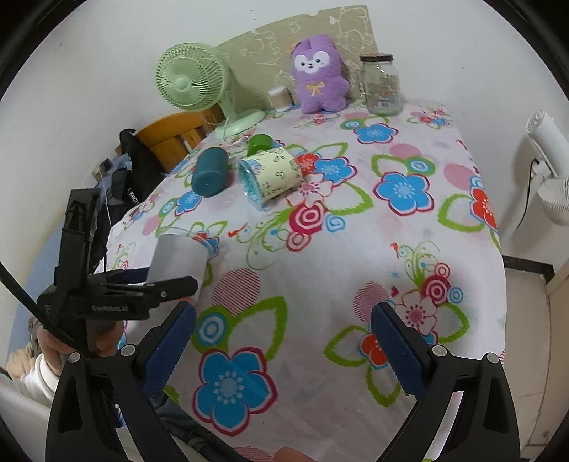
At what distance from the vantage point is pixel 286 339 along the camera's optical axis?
0.587 feet

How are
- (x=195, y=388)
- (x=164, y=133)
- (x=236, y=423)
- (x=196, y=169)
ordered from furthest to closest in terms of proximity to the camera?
(x=164, y=133) → (x=196, y=169) → (x=195, y=388) → (x=236, y=423)

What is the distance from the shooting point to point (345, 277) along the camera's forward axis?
0.198 metres

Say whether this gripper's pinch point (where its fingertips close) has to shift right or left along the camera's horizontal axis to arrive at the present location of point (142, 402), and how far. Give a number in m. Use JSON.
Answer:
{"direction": "left", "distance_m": 0.042}

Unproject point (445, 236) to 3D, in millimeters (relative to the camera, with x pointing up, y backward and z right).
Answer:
(7, -183, 169)

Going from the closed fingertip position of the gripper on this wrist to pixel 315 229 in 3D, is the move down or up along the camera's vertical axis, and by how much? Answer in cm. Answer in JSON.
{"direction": "up", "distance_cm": 5.2}

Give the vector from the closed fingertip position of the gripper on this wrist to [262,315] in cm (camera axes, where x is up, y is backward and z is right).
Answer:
(-3.3, -7.2, -2.1)

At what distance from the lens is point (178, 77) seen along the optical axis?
380mm

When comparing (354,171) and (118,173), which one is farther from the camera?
(118,173)

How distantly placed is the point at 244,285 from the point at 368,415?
0.175 m

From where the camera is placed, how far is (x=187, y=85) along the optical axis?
40.0cm

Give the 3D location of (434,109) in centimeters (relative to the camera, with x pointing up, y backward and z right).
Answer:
(31.8, -35.5, 35.8)

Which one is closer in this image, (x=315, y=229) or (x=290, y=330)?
(x=290, y=330)

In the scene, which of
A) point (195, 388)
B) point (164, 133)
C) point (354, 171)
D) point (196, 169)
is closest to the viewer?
point (195, 388)

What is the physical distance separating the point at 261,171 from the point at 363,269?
162mm

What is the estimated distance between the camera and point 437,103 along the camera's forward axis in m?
0.371

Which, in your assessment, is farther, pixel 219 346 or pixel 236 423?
pixel 219 346

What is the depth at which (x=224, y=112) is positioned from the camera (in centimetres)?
55.8

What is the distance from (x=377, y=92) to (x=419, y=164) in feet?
0.690

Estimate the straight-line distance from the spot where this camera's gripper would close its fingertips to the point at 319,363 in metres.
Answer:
0.073

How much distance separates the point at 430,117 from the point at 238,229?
1.492ft

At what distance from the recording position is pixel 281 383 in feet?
0.507

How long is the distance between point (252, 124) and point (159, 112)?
0.570m

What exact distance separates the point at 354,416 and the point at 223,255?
229mm

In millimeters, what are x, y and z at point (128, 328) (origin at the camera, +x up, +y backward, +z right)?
(-125, -242, -225)

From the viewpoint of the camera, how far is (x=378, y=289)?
17.9 cm

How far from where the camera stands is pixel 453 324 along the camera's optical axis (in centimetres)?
13.2
